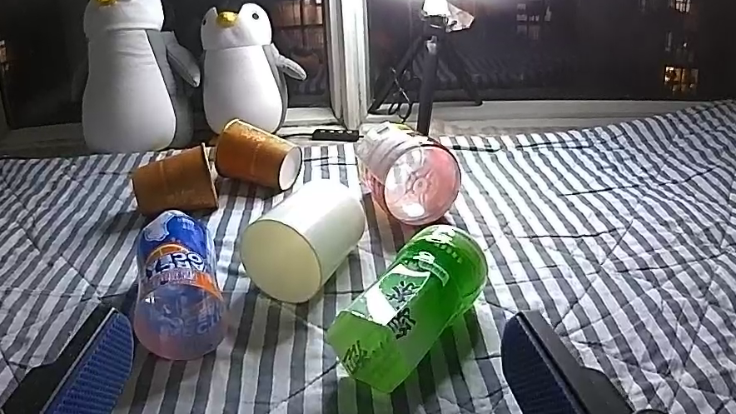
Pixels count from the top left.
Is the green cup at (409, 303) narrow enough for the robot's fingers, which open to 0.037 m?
no

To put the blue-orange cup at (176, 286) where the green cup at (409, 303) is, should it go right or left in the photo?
right

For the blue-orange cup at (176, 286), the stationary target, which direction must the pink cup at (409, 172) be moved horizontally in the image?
left

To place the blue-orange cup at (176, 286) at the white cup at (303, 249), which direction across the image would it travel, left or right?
right

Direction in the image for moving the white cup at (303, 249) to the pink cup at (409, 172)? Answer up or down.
up

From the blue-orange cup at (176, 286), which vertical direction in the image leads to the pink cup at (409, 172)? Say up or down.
up

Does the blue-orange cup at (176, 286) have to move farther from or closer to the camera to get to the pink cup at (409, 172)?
farther

